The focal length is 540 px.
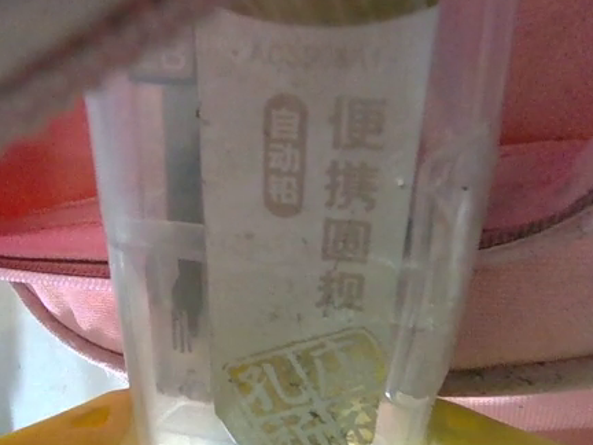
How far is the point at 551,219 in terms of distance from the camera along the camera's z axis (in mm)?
83

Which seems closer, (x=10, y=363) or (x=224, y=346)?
(x=224, y=346)

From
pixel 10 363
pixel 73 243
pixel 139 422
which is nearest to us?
pixel 139 422

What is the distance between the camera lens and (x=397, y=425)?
0.260ft

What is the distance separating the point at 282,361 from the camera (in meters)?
0.075

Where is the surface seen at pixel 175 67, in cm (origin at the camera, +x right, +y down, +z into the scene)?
(-1.5, -1.9, 6.5)

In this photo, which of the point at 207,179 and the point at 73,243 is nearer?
the point at 207,179

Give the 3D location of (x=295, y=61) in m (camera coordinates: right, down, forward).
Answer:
(0.000, -0.018, 0.062)

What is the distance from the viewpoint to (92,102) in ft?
0.230

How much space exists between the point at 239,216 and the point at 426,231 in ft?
0.078

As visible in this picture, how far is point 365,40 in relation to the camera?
6.1 centimetres

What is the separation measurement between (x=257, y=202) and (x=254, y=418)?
0.033m

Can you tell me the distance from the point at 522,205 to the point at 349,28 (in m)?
0.045

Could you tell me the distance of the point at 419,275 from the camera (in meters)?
0.072

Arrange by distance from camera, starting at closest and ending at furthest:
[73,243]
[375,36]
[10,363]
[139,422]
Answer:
[375,36] < [139,422] < [73,243] < [10,363]

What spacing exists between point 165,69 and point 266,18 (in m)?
0.014

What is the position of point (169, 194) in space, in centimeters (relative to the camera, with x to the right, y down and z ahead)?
(-1.7, -0.4, 7.0)

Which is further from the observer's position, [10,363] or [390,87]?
[10,363]

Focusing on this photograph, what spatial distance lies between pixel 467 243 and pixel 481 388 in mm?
33

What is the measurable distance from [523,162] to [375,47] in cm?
4.4

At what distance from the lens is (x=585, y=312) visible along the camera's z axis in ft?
0.287

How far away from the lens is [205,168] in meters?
0.067

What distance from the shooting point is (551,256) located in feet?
0.284
